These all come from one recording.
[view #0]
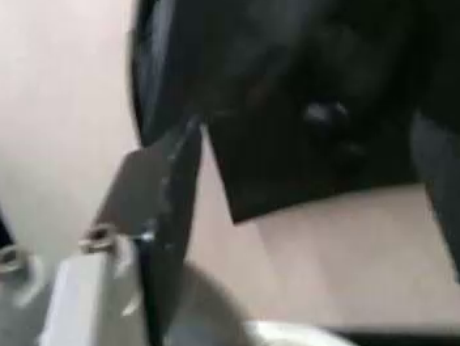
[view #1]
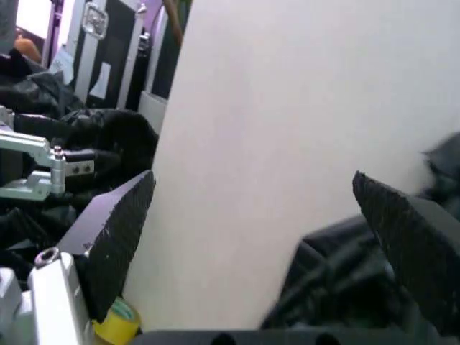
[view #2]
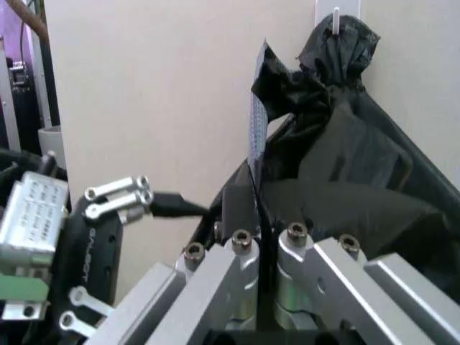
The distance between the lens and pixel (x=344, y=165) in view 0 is 41.0 cm.
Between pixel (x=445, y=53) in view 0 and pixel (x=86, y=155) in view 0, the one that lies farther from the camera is pixel (x=86, y=155) in view 0.
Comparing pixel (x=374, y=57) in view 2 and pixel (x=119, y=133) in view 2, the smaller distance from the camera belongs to pixel (x=374, y=57) in view 2.
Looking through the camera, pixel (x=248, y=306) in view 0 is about 60.1 cm away.
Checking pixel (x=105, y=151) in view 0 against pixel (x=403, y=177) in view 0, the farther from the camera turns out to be pixel (x=105, y=151) in view 0.
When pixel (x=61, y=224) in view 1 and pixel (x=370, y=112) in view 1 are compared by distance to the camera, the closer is pixel (x=370, y=112) in view 1.
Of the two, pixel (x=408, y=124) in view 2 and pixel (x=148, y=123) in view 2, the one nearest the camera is pixel (x=408, y=124) in view 2.
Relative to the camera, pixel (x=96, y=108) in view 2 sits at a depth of 50.3 cm.
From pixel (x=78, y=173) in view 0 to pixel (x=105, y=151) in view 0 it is 6.4 cm.
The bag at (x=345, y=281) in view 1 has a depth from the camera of 32.3 cm.
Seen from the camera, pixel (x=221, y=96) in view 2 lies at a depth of 37.5 cm.
